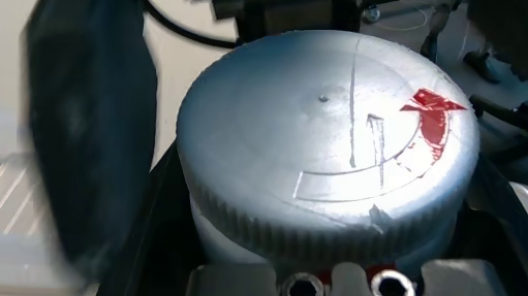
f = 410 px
Before I do anything, I need to know how wide the ridged round cap is. -> approximately 6.0 centimeters
Can you tell how far the ridged round cap is from the camera? -> approximately 8.0 centimeters
